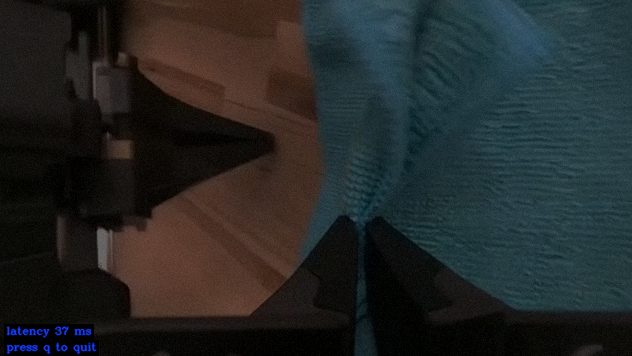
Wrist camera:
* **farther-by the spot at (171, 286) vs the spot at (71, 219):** 18.2 cm.
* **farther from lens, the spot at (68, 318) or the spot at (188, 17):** The spot at (188, 17).
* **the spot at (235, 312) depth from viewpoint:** 25.7 cm.
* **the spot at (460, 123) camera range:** 13.6 cm.
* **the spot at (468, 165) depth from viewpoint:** 13.9 cm.
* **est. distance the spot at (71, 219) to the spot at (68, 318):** 3.4 cm.
